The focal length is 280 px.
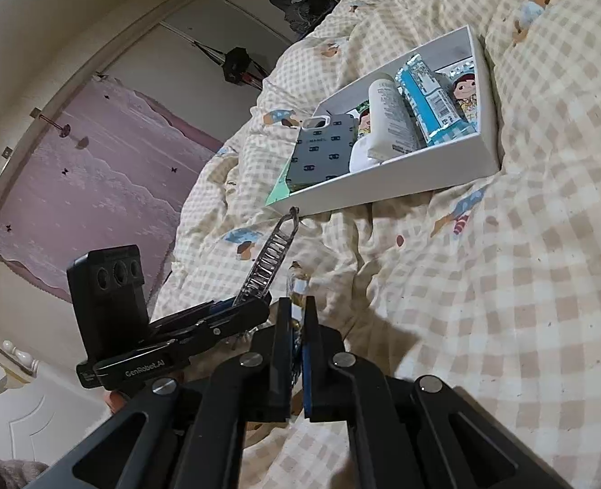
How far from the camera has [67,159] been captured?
119.0 cm

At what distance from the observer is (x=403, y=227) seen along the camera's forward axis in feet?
0.800

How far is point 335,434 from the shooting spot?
0.111 m

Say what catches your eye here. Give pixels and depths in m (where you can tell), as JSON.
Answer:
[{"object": "clip", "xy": [269, 258]}, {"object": "packet", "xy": [299, 288]}, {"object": "grey phone case", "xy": [324, 149], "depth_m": 0.318}]

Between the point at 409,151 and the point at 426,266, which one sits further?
the point at 409,151

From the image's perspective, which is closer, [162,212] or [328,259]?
[328,259]

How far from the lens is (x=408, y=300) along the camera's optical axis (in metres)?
0.133

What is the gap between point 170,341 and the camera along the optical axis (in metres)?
0.156

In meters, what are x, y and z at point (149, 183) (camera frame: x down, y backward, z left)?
(-0.372, -1.519, 0.940)

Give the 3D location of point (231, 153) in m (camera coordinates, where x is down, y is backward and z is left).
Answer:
(-0.201, -0.585, 0.155)

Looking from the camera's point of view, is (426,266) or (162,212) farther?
(162,212)

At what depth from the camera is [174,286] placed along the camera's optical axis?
43.8 cm

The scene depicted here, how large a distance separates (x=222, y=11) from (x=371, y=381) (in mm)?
3076

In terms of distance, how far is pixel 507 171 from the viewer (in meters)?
0.115

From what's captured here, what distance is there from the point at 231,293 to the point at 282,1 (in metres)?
2.783

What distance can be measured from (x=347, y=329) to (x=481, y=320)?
0.151m

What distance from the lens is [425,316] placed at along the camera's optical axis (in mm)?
113

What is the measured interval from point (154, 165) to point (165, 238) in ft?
1.555
